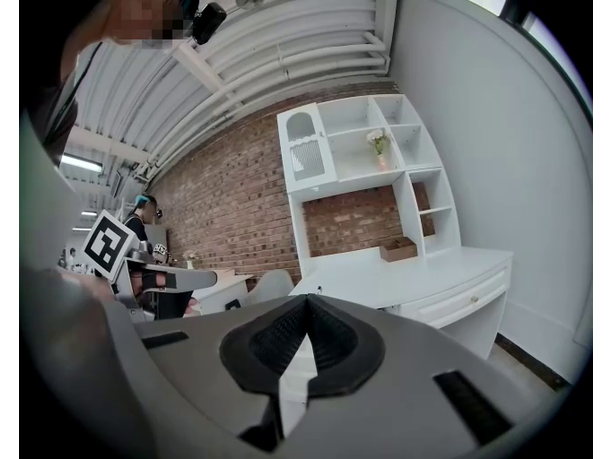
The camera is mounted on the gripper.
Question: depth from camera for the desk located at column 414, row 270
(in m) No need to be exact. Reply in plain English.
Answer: Seen from the camera, the desk located at column 414, row 270 lies at a depth of 0.51 meters.

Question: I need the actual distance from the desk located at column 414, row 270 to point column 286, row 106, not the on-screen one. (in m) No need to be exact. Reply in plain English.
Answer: From the desk located at column 414, row 270 to point column 286, row 106 it is 1.83 meters.

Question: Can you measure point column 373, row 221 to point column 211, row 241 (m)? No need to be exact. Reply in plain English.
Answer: Going straight from point column 373, row 221 to point column 211, row 241 covers 1.61 meters.

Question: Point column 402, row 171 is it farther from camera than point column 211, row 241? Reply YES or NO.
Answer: NO

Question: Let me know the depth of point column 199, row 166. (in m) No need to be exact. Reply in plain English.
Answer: Point column 199, row 166 sits 1.43 meters from the camera.

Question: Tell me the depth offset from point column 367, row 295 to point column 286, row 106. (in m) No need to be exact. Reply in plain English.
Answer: Along the depth axis, point column 286, row 106 lies beyond point column 367, row 295 by 0.78 meters.

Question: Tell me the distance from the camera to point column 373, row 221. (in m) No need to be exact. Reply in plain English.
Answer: Measured from the camera, point column 373, row 221 is 0.97 meters away.

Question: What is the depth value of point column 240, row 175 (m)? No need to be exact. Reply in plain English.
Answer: Relative to the camera, point column 240, row 175 sits at a depth of 1.25 meters.

